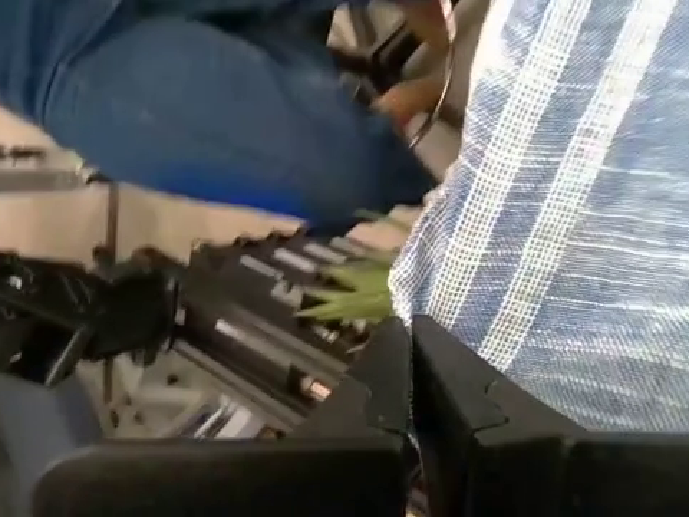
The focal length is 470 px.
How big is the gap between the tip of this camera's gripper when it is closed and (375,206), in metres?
0.414

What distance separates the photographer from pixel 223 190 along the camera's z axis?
52.1 centimetres

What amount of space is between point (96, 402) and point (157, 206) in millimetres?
668

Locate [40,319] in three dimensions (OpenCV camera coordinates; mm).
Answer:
(-188, 38, 295)

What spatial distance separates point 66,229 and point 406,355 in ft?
7.082

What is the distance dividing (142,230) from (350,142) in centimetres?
140.2

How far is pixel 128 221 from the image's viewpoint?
1.733 meters

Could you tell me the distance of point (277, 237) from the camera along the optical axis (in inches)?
17.88

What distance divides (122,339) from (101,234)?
171.1 centimetres

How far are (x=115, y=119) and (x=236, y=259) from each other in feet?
0.833

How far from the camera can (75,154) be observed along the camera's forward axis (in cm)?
57.7

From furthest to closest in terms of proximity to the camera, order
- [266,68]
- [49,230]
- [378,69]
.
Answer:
1. [49,230]
2. [378,69]
3. [266,68]

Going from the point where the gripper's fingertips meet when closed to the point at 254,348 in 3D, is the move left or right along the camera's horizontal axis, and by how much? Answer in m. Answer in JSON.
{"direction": "left", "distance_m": 0.080}

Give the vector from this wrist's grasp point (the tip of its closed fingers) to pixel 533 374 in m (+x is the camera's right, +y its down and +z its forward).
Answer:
(0.045, 0.018, 0.037)

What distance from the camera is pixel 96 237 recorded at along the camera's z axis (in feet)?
6.119

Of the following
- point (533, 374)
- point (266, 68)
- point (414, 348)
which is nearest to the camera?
point (414, 348)

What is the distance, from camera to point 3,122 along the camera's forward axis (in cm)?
185.2

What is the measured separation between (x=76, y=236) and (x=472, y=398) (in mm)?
2156

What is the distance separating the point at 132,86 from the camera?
49.2cm

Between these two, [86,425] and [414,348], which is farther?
[86,425]

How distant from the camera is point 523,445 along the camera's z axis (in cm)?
5.0

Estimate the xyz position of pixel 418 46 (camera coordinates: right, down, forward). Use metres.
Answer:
(0.160, -0.456, 0.996)

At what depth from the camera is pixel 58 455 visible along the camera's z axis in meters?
1.221

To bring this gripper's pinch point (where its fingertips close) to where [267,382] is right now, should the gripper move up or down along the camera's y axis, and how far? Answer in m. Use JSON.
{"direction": "down", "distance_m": 0.073}

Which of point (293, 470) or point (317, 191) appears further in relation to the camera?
point (317, 191)

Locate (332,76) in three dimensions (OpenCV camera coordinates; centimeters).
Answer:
(-1.3, -19.5, 50.0)

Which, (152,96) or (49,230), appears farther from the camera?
(49,230)
